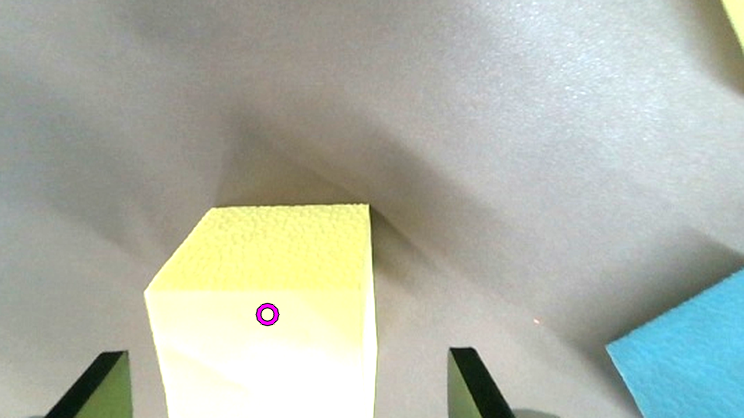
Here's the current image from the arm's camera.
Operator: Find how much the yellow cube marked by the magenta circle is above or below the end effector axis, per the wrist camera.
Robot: Up: 0.8 inches.
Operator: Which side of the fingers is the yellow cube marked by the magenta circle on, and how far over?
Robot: Left: 0.2 inches.
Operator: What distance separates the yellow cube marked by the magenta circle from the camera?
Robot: 5.8 inches.
